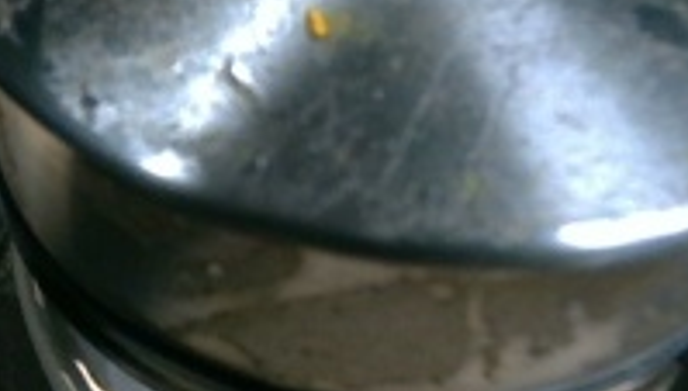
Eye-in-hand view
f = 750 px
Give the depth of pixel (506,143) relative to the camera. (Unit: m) 0.051
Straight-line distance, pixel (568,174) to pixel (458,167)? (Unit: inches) 0.3
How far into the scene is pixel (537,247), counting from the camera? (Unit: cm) 4.8
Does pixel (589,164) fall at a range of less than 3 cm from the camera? No.
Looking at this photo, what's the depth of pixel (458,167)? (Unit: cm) 5.0
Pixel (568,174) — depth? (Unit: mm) 50
